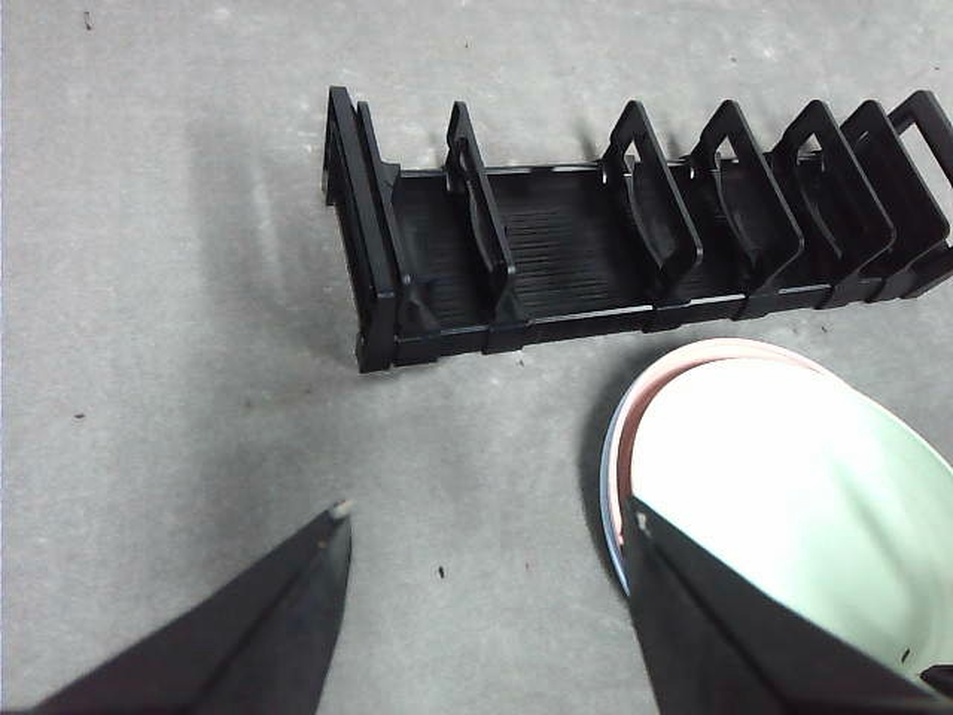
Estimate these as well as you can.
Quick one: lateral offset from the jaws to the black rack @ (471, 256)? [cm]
left 1.1
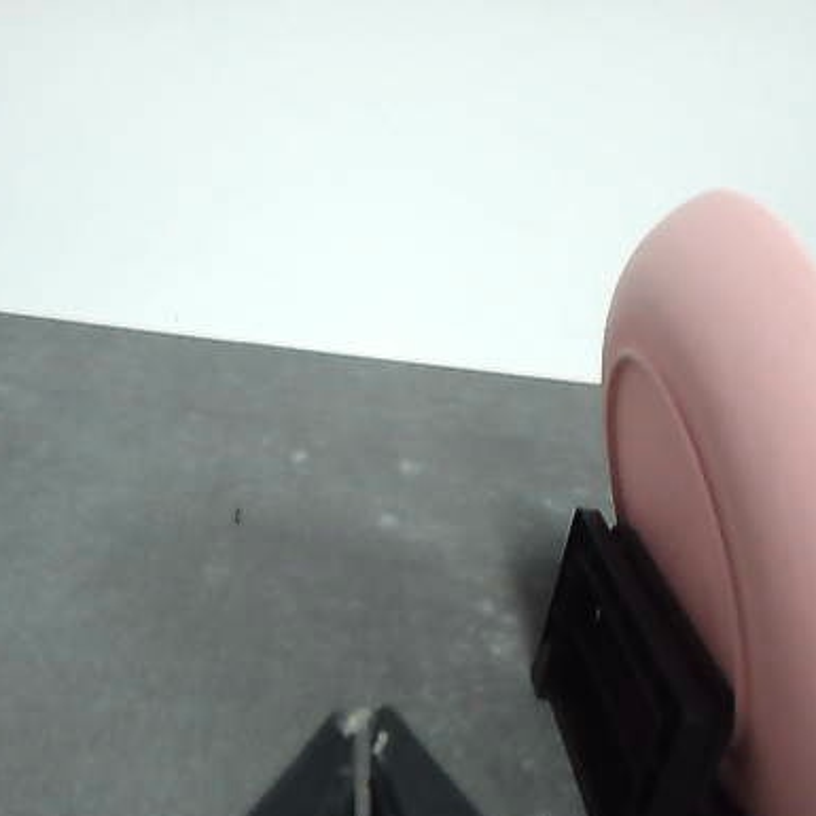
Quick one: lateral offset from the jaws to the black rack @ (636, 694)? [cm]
right 8.1
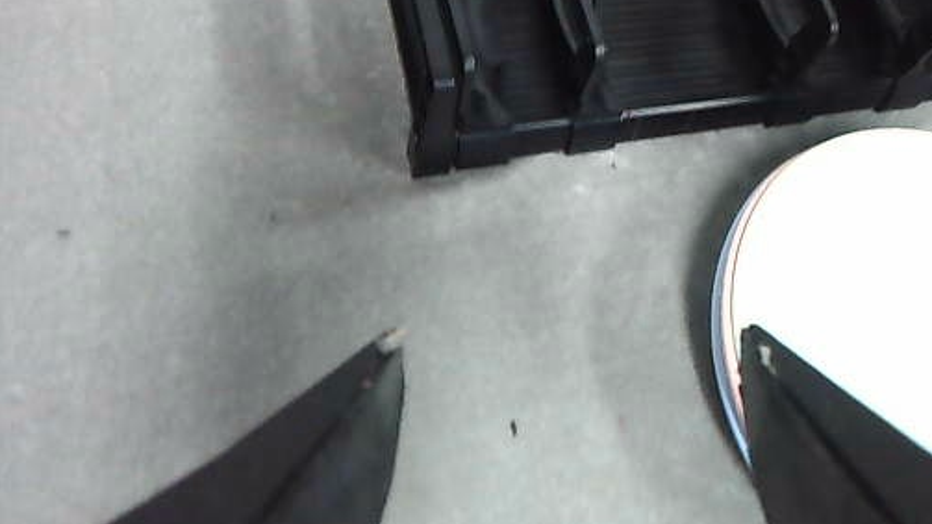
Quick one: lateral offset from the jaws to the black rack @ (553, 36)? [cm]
left 1.1
